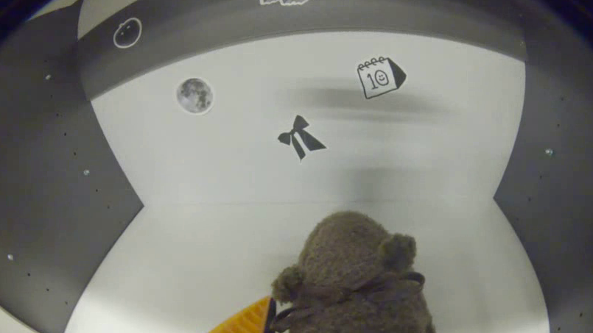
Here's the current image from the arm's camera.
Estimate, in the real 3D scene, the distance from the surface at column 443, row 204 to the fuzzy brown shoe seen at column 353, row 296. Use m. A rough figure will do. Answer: 0.22 metres
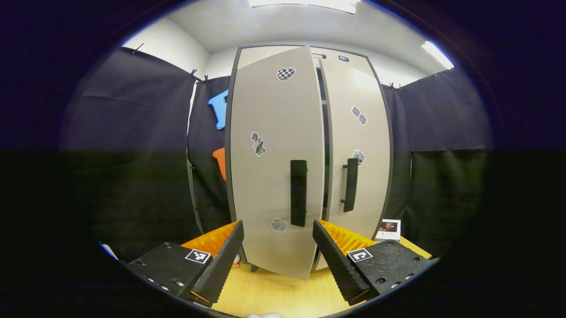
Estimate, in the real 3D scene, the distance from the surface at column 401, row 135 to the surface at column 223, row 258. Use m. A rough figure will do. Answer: 1.13 metres
